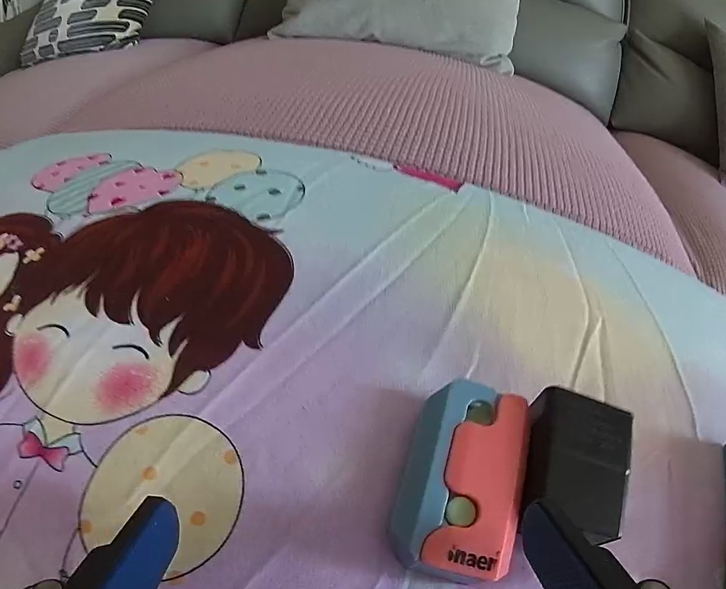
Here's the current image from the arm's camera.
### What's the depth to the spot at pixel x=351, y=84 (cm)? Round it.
~44 cm.

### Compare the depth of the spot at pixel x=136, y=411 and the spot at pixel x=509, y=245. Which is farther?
The spot at pixel x=509, y=245.

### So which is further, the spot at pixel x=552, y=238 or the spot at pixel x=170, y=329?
The spot at pixel x=552, y=238.

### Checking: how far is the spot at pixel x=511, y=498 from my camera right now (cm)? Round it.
~12 cm.

